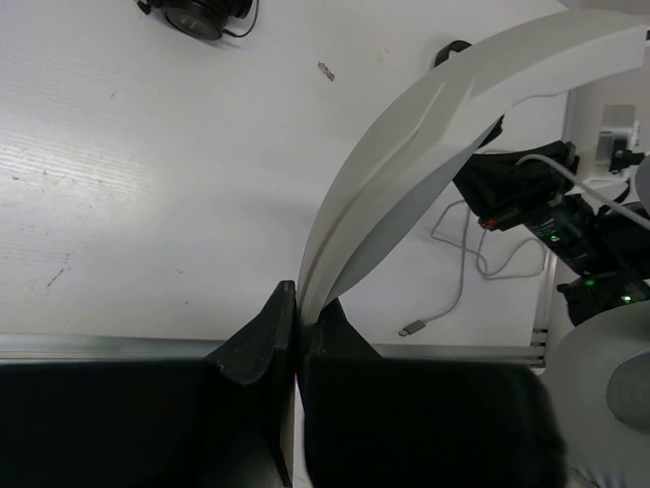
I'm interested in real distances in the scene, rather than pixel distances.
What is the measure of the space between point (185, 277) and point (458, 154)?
0.453 m

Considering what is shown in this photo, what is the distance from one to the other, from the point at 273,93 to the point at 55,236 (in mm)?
311

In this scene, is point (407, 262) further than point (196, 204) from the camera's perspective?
Yes

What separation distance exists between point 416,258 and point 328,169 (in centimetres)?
21.5

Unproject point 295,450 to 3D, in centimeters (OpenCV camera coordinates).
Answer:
(-0.8, 5.6, 11.0)

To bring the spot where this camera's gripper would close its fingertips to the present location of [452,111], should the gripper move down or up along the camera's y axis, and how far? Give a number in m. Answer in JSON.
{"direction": "up", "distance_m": 0.046}

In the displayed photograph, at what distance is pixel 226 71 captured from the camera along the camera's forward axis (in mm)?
496

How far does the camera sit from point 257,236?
53.0cm

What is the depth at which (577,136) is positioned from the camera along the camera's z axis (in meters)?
0.872

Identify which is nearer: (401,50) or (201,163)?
(201,163)

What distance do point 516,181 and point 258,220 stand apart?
311 millimetres

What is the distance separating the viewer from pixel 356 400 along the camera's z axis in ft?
0.109

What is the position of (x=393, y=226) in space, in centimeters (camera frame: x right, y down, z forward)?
(1.9, -0.6, 10.8)

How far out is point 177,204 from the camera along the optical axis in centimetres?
48.0

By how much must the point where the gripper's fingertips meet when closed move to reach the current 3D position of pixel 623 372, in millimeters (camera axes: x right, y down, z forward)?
(134, 37, 21)

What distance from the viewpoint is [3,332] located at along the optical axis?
0.409 meters

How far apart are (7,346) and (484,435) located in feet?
1.722

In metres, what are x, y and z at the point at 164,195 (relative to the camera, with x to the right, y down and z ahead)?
(-0.191, -0.062, 0.472)

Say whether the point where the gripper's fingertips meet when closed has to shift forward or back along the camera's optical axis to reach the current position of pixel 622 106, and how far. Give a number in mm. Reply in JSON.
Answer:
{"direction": "forward", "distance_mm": 196}

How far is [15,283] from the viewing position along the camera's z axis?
0.411m

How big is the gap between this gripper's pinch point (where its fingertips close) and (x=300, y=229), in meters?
0.411

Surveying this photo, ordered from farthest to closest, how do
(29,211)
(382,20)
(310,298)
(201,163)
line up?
(382,20) > (201,163) > (29,211) > (310,298)

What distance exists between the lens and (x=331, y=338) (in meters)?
0.094

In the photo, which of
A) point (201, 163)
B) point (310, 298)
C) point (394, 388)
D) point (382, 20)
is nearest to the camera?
point (394, 388)

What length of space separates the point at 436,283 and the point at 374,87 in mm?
333

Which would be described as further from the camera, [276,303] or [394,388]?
[276,303]

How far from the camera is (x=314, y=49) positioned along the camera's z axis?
54.9cm
